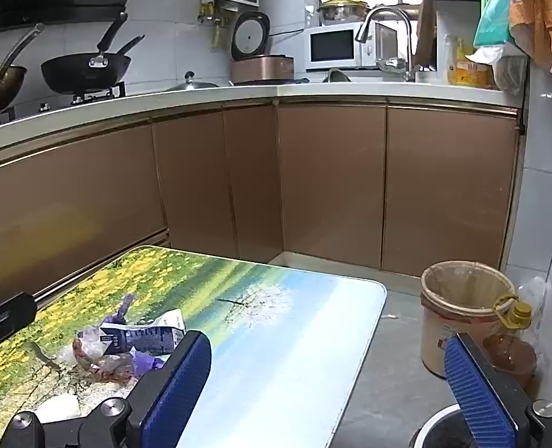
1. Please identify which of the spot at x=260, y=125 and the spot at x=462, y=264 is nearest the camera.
the spot at x=462, y=264
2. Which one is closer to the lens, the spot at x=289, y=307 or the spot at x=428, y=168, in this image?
the spot at x=289, y=307
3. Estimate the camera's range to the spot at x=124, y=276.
66.8 cm
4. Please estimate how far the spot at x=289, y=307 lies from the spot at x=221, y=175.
73.3 cm
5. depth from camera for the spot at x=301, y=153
135.8 cm
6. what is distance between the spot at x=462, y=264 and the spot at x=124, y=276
91.3 cm
